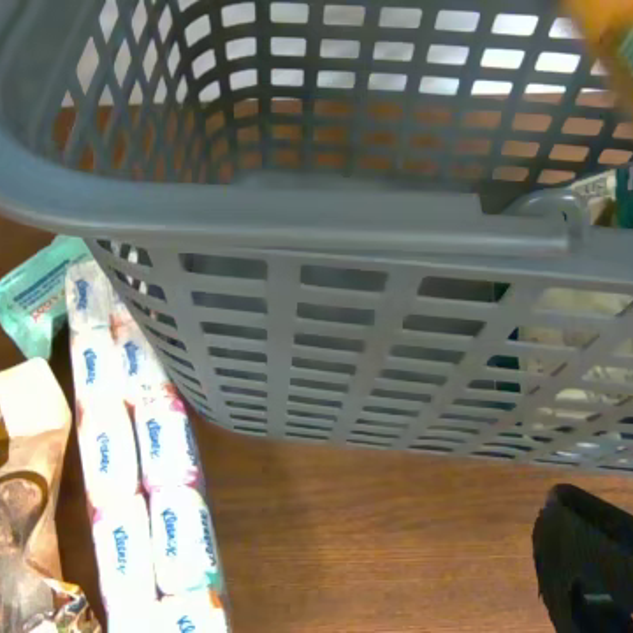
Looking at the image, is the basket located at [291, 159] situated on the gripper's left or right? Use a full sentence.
Relative to the end effector, the basket located at [291, 159] falls on the right.

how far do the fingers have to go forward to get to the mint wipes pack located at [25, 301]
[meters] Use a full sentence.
Only counting the approach direction, the mint wipes pack located at [25, 301] is forward of the fingertip plane by 0.302 m.

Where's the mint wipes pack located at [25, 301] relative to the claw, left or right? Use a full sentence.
Relative to the end effector, the mint wipes pack located at [25, 301] falls on the left.

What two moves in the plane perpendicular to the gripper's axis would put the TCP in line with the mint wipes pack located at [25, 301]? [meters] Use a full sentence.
The alignment correction needed for the mint wipes pack located at [25, 301] in the tool frame is 0.170 m left and 0.097 m down.

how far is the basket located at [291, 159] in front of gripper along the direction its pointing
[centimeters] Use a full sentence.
Along where the gripper points, the separation between its tips and the basket located at [291, 159] is 40.9 cm.

